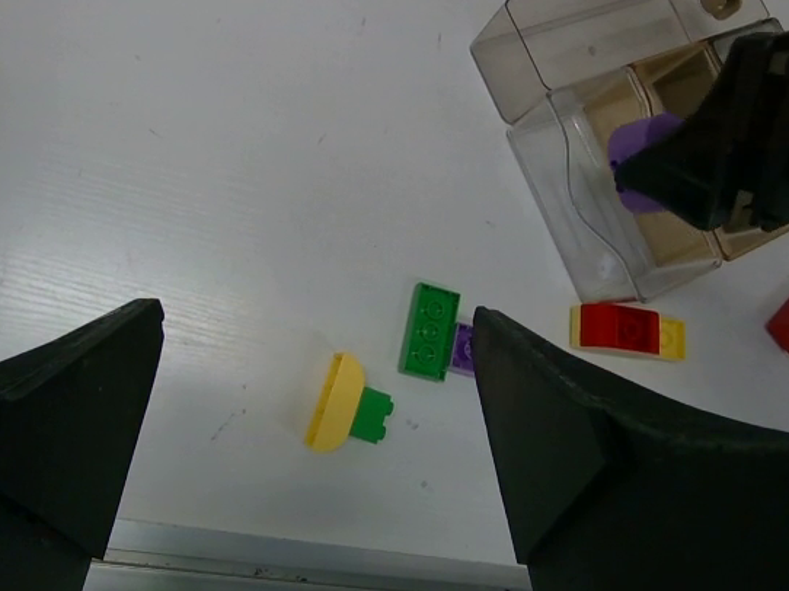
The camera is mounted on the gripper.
Q1. From the camera's angle, does the green lego at (434, 306) head right if it's pushed away from the red lego at (613, 326)?
A1. no

Q2. Which way would a fan aimed from the purple lego at (629, 139) at the green lego at (434, 306) push the air, right or left as seen by the camera?
A2. left

Q3. Would the purple lego at (629, 139) appear on the left or right if this photo were shown unmirrored?
A3. right

Q4. If pixel rows were numbered from the bottom of the photo upward, which of the red lego at (613, 326) or the purple lego at (629, 139) would sit on a higher-numbered row?
A4. the purple lego

